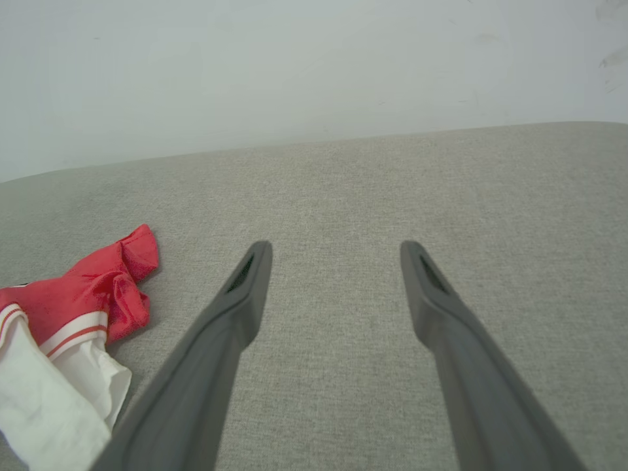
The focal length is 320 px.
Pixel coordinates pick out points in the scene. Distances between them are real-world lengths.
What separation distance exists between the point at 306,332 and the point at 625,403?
189 millimetres

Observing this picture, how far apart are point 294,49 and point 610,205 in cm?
49.0

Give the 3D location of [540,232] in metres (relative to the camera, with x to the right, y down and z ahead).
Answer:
(0.184, -0.002, 0.246)

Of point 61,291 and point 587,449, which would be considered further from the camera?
point 61,291

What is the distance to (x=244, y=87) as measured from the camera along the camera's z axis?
1.919 feet

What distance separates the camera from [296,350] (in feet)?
0.70

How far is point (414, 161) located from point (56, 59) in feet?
2.30

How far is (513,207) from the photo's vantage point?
0.27 m

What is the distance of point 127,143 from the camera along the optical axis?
2.332ft

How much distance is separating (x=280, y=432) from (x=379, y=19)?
0.55 meters

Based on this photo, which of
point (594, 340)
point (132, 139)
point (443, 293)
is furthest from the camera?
point (132, 139)

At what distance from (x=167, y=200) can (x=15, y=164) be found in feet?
2.44

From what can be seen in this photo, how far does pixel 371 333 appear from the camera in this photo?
21.1cm

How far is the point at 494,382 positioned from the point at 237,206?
0.31 metres

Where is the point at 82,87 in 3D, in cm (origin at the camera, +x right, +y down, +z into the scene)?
(-45.9, -29.3, 63.6)

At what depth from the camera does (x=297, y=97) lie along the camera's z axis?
1.907ft

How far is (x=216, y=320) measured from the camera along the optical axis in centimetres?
7.7

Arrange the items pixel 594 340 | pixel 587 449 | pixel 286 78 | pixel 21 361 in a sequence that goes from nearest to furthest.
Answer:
pixel 587 449, pixel 594 340, pixel 21 361, pixel 286 78

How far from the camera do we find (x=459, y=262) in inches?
9.37

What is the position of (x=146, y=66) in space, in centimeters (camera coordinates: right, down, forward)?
(-30.6, -31.0, 58.6)

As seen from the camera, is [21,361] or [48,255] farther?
[48,255]

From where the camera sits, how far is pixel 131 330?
0.790ft

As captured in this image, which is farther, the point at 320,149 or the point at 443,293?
the point at 320,149
